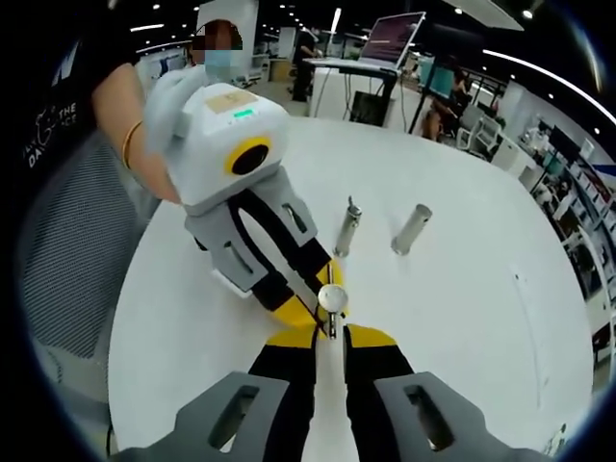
From where the picture was taken, the spot at 367,253 is about 228 millimeters away.
For the held pin at 332,297 versus the spot at 370,154, the deeper object is the spot at 370,154.
Comparing the spot at 466,367 with the spot at 448,257, the object at greater depth is the spot at 448,257.
